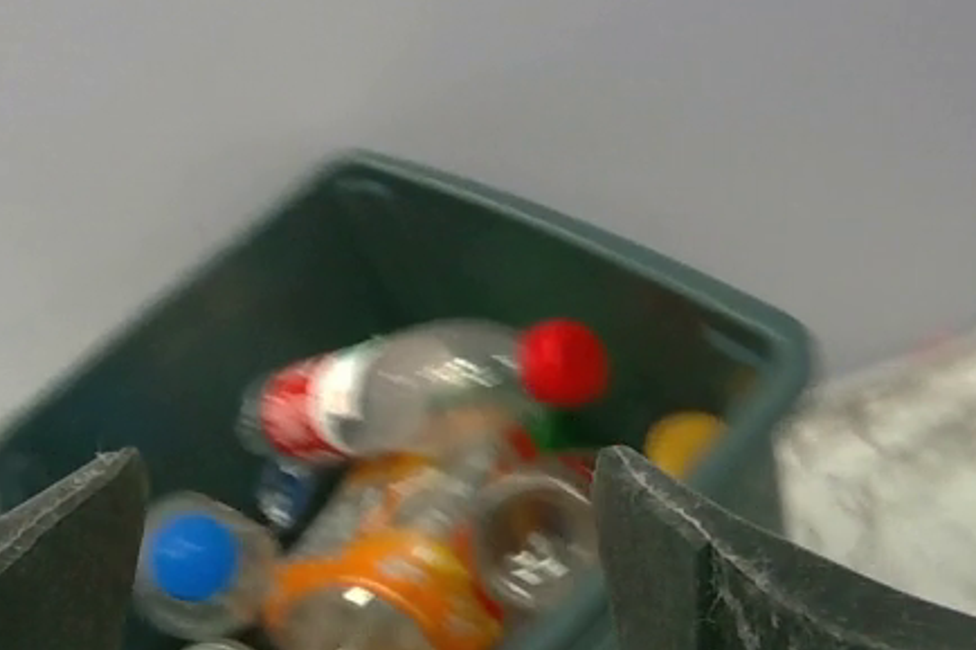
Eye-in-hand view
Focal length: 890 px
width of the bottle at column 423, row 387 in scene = 6 cm
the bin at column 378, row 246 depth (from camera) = 52 cm
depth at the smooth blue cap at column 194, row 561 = 30 cm
